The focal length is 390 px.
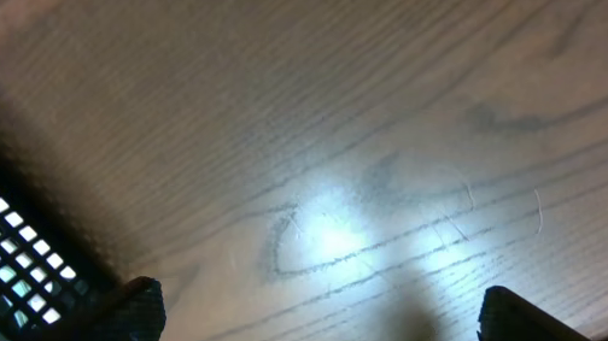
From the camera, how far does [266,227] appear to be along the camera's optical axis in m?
0.27

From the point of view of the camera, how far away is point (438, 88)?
0.22 meters

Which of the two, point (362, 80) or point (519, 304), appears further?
point (362, 80)

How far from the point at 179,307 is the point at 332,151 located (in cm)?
17.2

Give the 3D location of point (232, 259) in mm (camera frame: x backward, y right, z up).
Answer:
(-278, -50, -63)

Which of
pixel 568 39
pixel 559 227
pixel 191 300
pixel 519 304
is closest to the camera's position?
pixel 519 304

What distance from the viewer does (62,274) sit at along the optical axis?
26.5 centimetres

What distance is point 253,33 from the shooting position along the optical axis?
0.22m

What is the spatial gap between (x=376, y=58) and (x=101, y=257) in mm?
239

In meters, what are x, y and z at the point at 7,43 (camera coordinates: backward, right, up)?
(-0.240, -0.178, 0.076)

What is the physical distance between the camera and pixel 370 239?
25.9 centimetres

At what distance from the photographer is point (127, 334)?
0.270 ft

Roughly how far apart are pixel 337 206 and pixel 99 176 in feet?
0.53

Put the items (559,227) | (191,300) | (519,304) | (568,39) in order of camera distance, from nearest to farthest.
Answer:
(519,304), (568,39), (559,227), (191,300)

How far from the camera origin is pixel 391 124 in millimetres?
230

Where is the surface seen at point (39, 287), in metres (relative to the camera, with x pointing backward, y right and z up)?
(-0.246, -0.163, -0.072)

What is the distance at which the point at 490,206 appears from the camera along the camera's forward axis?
24.0 centimetres

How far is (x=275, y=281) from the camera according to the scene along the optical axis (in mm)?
281

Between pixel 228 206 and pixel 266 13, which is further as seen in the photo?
pixel 228 206

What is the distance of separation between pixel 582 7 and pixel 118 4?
9.84 inches

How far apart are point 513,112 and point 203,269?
0.748 ft

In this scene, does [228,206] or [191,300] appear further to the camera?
[191,300]
